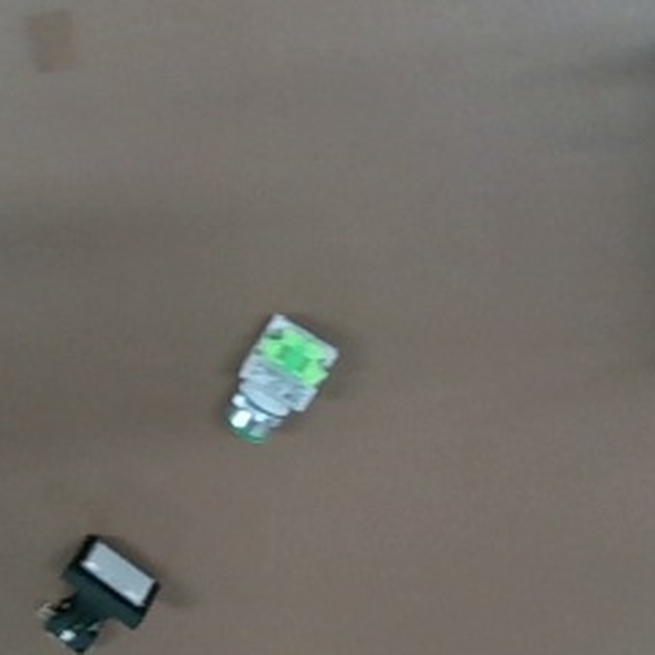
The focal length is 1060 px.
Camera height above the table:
0.548 meters.
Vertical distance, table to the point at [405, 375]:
0.000 meters.
